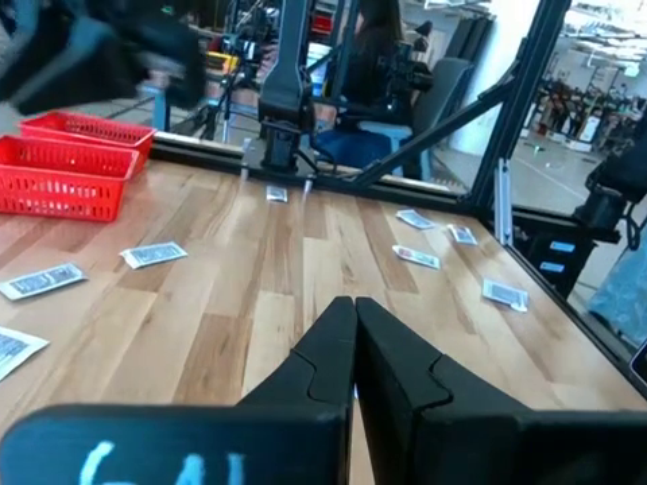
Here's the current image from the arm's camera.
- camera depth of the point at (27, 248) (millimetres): 416
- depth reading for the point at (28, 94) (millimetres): 292
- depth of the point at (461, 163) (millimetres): 846
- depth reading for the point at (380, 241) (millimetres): 619
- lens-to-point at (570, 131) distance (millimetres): 3680
